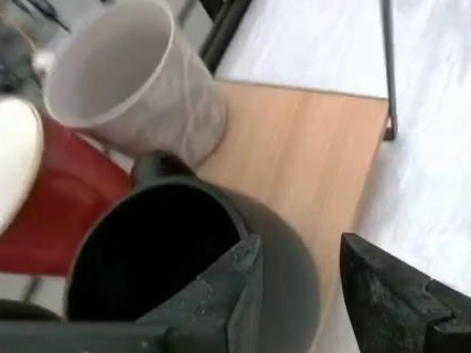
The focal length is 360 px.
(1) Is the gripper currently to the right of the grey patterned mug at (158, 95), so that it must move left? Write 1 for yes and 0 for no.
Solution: 1
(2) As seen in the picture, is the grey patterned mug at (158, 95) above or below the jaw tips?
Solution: above
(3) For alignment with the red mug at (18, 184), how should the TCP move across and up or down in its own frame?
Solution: left by 4.9 inches, then up by 0.2 inches
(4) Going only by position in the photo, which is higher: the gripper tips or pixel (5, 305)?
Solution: the gripper tips
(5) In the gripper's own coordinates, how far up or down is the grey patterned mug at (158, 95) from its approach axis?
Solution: up by 1.5 inches
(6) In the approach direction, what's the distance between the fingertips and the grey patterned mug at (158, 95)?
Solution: 4.3 inches
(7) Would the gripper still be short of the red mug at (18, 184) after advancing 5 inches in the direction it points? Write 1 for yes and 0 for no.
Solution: 0
